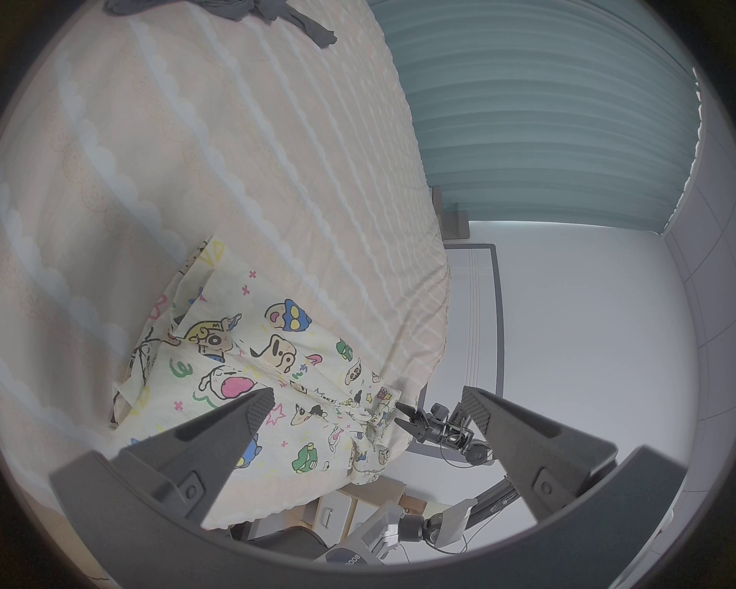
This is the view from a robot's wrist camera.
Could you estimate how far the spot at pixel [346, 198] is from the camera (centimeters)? 31.9 cm
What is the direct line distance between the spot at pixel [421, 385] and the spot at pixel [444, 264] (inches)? 24.2 in
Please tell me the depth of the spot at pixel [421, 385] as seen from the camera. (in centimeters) 82.8 cm
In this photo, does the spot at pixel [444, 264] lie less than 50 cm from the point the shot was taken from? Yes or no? no
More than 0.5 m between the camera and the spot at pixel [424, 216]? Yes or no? yes
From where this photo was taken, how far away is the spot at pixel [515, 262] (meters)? 1.261 m
